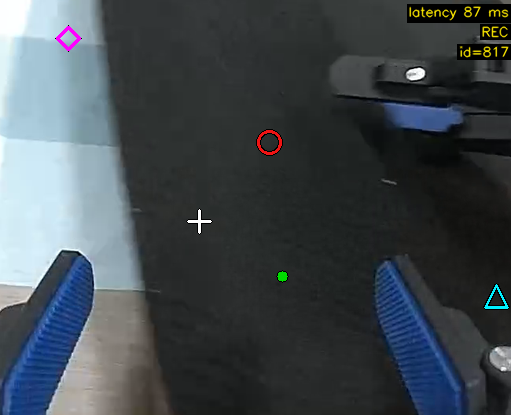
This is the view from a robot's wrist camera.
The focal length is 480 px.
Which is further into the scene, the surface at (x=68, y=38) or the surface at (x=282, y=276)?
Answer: The more distant is the surface at (x=68, y=38).
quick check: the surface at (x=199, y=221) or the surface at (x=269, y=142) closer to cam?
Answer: the surface at (x=199, y=221)
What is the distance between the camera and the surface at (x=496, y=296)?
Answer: It's roughly 7.9 in from the lens.
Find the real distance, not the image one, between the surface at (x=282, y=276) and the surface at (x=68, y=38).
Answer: About 6.1 in, straight-line.
